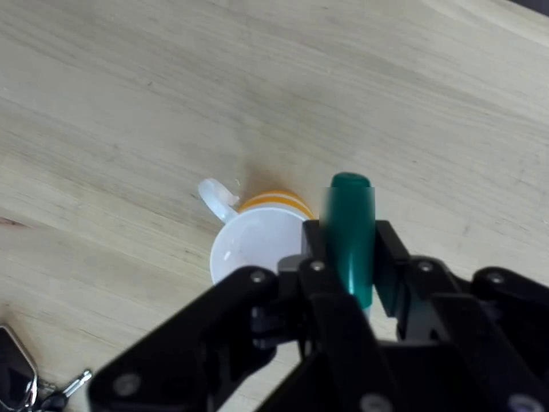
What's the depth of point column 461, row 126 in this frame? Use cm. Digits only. 31.2
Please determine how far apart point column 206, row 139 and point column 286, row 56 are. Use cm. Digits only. 8.6
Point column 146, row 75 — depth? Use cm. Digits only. 31.7
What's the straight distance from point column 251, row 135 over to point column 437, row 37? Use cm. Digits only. 15.1
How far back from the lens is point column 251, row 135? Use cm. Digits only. 32.1
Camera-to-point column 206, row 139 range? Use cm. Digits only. 32.4
